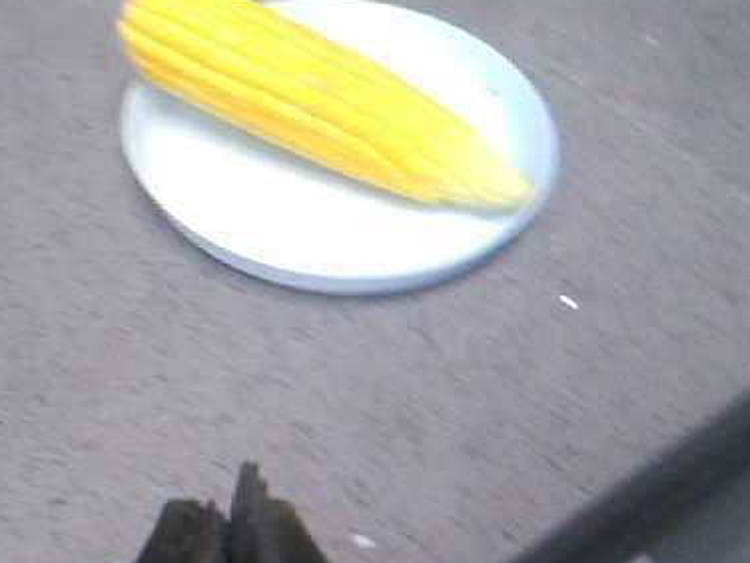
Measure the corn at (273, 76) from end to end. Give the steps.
True size ≈ 18.5 cm
Edge pixels: (125, 2), (522, 201)
Apparent size = √((522 − 125)² + (201 − 2)²) = 444 px
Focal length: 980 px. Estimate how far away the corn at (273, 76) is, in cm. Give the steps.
Depth = focal length × true size ÷ apparent size = 980 × 18.5 ÷ 444 = 40.8 cm
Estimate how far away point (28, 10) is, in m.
0.512
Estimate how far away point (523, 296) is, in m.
0.389
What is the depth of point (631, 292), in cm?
39.0
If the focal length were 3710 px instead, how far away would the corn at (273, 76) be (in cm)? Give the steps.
Depth = focal length × true size ÷ apparent size = 3710 × 18.5 ÷ 444 = 154.6 cm
